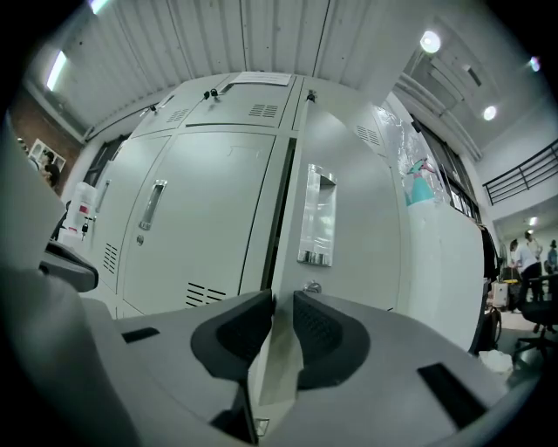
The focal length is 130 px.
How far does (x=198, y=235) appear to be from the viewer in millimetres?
212

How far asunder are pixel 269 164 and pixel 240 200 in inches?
3.78

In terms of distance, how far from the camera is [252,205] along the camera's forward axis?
0.23 meters

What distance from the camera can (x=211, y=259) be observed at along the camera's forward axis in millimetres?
203

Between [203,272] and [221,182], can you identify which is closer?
[203,272]

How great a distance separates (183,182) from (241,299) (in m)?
0.27

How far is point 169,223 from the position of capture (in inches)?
8.44

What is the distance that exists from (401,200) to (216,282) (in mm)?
419

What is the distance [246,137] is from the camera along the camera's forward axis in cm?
27.2

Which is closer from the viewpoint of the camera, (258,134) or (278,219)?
(278,219)

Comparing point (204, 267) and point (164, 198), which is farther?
point (164, 198)

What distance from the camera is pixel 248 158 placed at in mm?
256

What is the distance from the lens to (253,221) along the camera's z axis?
22.3 cm

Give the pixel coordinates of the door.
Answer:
[349,228]

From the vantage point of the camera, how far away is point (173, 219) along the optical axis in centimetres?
21.7

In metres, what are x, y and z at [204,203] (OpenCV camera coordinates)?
(-0.143, -0.042, 0.227)

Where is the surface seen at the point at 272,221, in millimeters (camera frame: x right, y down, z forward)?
(-14, -9, 224)

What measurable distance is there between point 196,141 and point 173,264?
0.29 meters
